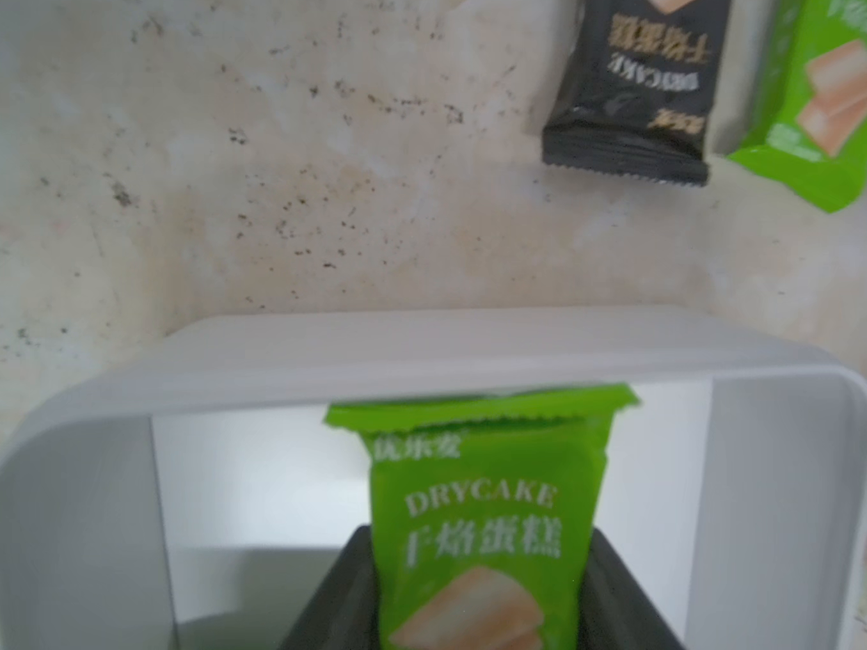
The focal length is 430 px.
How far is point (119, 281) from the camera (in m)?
0.113
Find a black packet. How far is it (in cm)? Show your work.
Location: (635, 97)
Opposite edges: (577, 16), (724, 37)
Span in the image = √((724 − 577)² + (37 − 16)²) = 148 px
Physical span ≈ 4.1 cm
Distance = focal length × physical span ÷ span in the image = 430 × 4.1 ÷ 148 = 11.9 cm
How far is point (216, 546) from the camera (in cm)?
12.2
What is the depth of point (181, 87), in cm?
10.9
